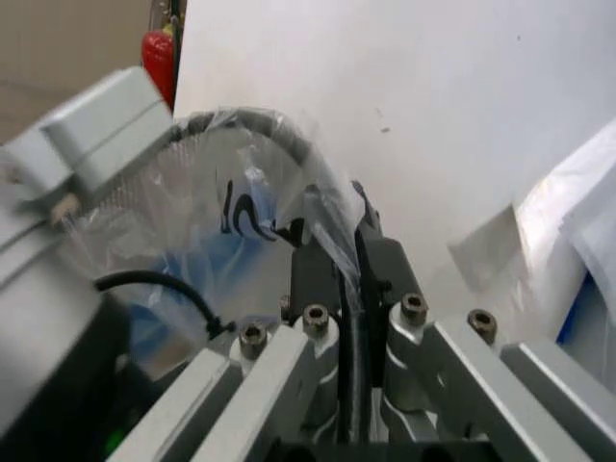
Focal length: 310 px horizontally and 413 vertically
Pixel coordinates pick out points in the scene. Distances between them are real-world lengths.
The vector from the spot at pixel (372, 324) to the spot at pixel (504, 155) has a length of 308 mm.
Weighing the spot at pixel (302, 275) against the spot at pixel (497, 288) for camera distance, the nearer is the spot at pixel (302, 275).
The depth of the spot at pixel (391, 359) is 93 mm.
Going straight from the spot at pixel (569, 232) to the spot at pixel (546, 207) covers 37 mm.
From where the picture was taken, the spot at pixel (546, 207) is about 251 mm away.
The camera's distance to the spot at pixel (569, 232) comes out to 218 mm.
